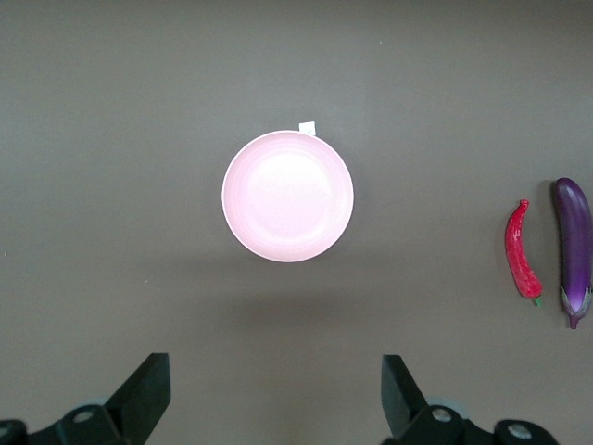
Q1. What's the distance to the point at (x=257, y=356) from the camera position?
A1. 60 centimeters

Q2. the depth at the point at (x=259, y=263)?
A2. 58 centimeters

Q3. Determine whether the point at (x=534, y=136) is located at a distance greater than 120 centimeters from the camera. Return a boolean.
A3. False

